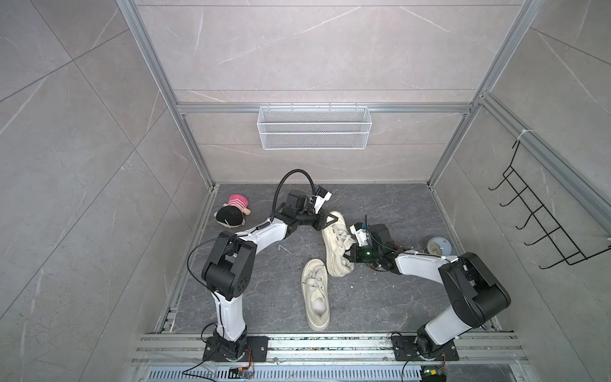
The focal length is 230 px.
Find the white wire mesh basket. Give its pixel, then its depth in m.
(275, 132), 0.956 m
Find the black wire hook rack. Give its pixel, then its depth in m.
(572, 254), 0.594 m
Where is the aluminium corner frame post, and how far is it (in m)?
(527, 11), 0.699 m
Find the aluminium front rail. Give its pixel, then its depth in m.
(161, 357), 0.744 m
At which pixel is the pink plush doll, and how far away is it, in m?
(233, 212), 1.001 m
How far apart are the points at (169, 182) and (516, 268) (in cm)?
130.2
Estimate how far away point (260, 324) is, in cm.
80.2
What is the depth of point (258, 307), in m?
0.838
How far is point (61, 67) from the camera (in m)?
0.521
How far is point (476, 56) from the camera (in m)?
0.810
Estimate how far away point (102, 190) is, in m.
0.625
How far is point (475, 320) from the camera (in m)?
0.453
